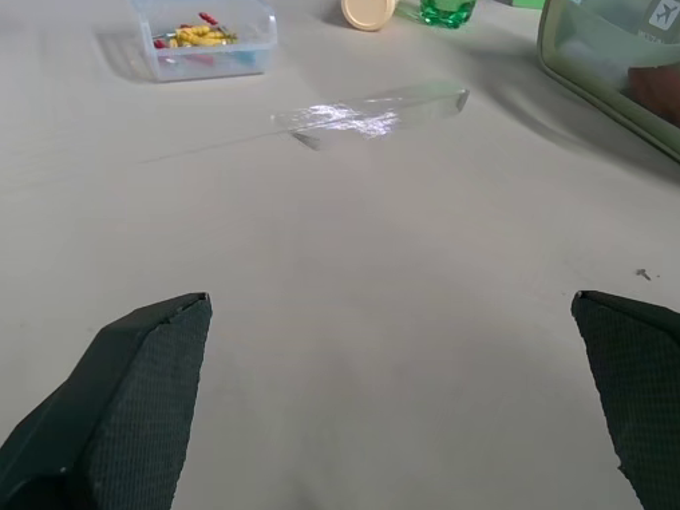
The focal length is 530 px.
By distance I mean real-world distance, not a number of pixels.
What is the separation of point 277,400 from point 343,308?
5.4 centimetres

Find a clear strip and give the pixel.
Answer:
(368, 111)

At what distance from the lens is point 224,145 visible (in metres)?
0.32

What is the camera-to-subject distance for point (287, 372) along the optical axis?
0.19 metres

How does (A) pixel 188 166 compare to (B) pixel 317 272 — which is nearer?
(B) pixel 317 272

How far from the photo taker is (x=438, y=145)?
34.7 centimetres

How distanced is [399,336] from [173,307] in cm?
13.0

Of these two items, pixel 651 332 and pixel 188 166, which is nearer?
pixel 651 332

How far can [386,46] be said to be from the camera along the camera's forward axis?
50.1 cm

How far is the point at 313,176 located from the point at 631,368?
0.779 ft

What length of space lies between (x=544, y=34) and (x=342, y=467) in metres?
0.41

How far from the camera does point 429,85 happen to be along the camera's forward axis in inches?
16.99

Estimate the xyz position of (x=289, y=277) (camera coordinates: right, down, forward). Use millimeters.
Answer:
(-22, 10, 231)

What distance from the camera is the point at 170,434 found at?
78 millimetres

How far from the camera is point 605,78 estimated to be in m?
0.39

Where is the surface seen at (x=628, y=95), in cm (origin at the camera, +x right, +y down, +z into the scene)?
(20.7, -11.5, 37.9)

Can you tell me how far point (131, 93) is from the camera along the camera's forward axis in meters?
0.38

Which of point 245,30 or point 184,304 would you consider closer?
point 184,304
